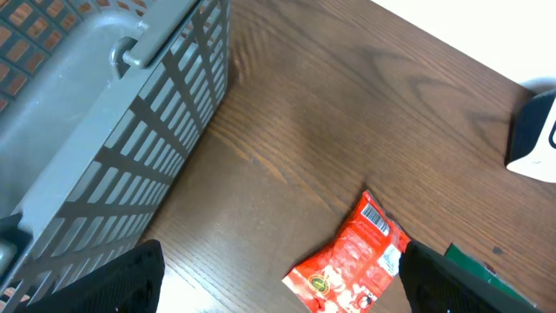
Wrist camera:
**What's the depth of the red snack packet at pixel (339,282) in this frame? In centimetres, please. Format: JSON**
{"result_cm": 35}

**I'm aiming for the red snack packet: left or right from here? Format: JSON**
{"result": "right"}

